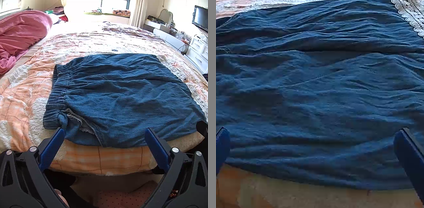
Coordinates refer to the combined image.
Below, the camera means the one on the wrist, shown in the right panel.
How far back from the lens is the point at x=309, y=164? 177 mm
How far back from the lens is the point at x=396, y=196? 171 mm
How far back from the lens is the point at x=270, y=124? 205 mm
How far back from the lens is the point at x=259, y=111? 216 mm
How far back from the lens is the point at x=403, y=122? 195 mm
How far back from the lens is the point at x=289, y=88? 230 mm
